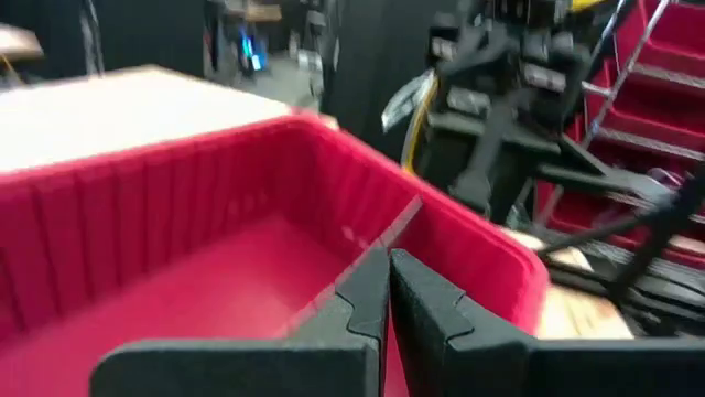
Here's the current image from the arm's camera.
Which one's nearer, the spot at column 435, row 147 or the spot at column 56, row 62? -> spot at column 435, row 147
Is the spot at column 400, row 61 or the spot at column 445, row 53 the nearer one? -> spot at column 445, row 53
What's the camera's distance to the spot at column 448, row 161 in m? Leave out the unit. -> 1.35
Taking the spot at column 463, row 226 as the reference, how far behind it is the spot at column 641, row 213 in depth in m? Leave out the unit. -> 0.18
